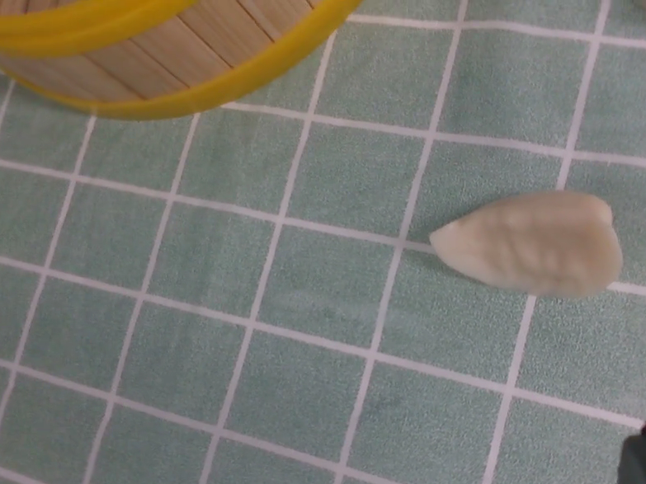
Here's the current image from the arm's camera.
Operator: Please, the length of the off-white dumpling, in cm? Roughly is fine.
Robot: 6 cm
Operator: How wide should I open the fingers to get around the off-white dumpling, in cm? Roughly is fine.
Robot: 3 cm
